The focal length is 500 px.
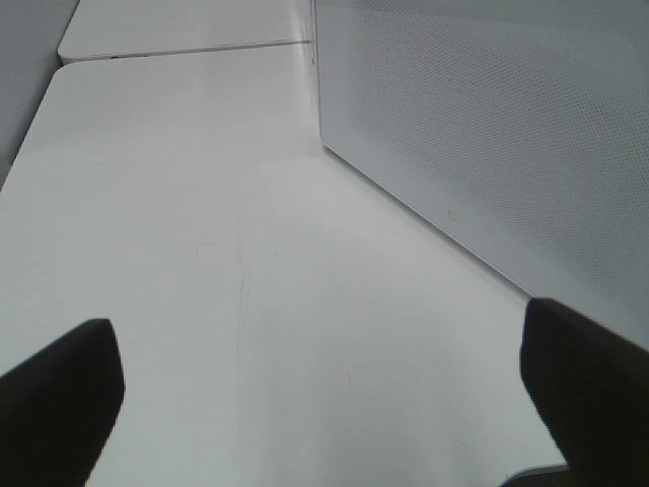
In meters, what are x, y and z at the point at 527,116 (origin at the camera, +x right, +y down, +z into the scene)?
(0.127, -0.065, 0.312)

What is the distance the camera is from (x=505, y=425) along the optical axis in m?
0.35

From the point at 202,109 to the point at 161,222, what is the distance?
17.9 cm

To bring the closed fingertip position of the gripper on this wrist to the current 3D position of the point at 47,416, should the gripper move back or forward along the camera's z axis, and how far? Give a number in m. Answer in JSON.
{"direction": "back", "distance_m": 0.029}

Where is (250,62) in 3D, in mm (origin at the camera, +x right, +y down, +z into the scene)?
(-94, -209, 660)

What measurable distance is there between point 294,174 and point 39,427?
1.439ft

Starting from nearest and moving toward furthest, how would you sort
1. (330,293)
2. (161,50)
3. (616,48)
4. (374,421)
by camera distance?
(616,48) < (374,421) < (330,293) < (161,50)

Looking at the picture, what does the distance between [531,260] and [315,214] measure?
19.6 cm

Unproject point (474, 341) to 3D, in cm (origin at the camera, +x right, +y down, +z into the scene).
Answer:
(11.7, 9.3, 38.8)

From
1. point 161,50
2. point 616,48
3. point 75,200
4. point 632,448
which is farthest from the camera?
point 161,50

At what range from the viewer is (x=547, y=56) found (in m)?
0.28

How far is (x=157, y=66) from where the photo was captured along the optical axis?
66.2 cm

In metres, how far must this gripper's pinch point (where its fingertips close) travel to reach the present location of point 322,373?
0.27

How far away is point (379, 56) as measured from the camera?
0.39m

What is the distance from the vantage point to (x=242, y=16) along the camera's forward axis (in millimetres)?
741

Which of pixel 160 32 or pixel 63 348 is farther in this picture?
pixel 160 32

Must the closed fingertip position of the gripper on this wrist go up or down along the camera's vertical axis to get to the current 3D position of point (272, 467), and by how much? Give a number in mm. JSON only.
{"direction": "down", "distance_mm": 131}

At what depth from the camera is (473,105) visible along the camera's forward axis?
341mm

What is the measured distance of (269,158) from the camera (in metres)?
0.54

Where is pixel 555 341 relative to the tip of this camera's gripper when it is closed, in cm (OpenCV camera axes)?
(4.9, -0.7, -1.5)

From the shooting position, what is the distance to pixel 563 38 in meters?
0.27

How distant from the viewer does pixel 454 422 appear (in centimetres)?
34.9

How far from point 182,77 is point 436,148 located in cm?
38.9

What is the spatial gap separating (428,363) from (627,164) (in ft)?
0.63

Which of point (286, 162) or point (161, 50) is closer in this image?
point (286, 162)

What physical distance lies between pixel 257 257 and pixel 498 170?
0.22 metres

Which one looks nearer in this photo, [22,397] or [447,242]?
[22,397]
